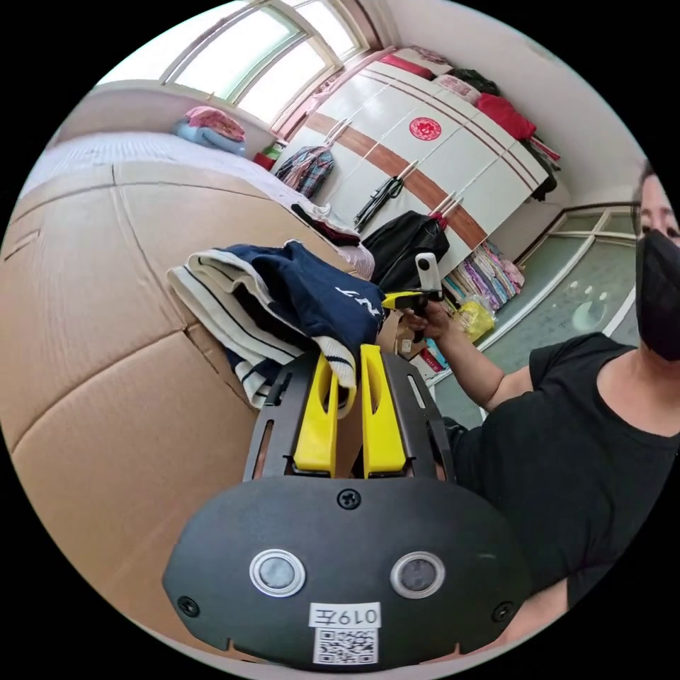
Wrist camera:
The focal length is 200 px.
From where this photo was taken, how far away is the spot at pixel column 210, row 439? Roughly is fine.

17cm from the camera.

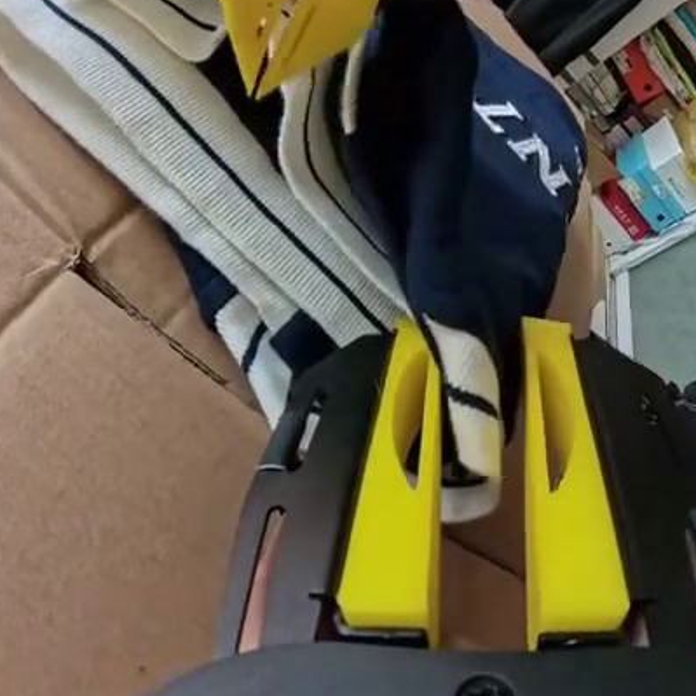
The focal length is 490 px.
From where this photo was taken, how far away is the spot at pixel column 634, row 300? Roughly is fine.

206cm from the camera.

